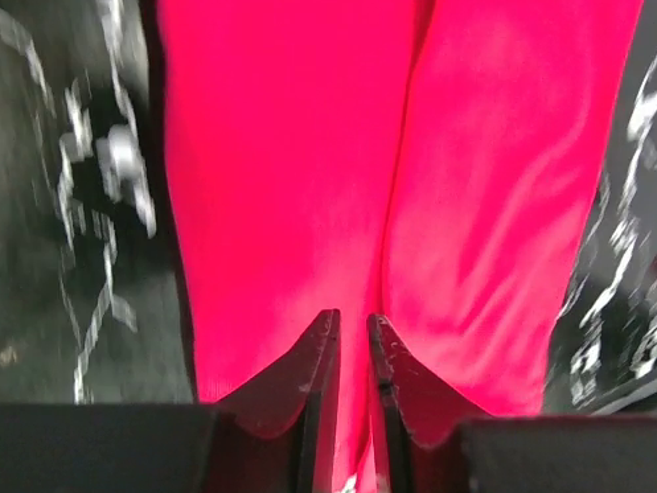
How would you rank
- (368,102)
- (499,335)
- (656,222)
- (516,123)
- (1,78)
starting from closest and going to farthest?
1. (1,78)
2. (368,102)
3. (516,123)
4. (499,335)
5. (656,222)

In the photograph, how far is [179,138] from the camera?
0.145m

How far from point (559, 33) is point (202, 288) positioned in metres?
0.154

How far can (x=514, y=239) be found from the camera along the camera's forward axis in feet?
0.697

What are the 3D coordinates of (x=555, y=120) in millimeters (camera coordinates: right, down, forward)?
(89, -49, 197)

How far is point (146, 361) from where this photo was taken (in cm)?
16.8

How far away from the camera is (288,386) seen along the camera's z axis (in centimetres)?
9.0

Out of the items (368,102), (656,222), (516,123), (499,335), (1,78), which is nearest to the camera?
(1,78)

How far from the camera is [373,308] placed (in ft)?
0.651

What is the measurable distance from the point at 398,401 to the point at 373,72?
0.112 m

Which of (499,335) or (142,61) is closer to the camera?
(142,61)

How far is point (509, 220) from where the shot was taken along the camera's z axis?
0.208 m

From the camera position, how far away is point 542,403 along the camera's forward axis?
28.4 centimetres

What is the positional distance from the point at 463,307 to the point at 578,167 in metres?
0.077

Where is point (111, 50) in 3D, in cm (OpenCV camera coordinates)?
(-5.4, -4.8, 13.2)

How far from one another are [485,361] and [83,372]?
16.4cm

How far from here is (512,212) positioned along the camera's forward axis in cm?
20.6

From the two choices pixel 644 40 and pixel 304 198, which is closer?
pixel 304 198

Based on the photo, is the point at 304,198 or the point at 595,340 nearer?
the point at 304,198

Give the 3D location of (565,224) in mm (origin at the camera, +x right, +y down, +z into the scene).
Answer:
(105, -10, 222)

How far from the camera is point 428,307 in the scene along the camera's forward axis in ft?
0.677

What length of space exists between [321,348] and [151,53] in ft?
0.286

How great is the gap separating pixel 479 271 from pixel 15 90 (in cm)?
16.7
